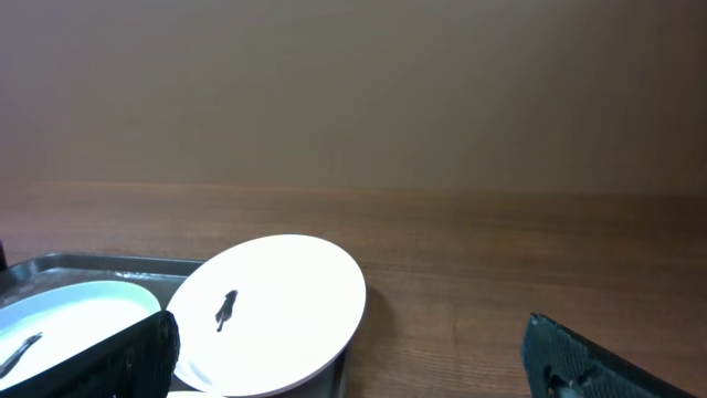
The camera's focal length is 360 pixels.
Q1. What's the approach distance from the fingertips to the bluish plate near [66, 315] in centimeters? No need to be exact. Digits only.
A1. 20

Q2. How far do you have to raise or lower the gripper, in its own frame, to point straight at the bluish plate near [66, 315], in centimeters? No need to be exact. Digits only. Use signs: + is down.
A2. 18

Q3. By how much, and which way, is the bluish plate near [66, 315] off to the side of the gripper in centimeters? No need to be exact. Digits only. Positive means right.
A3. -28

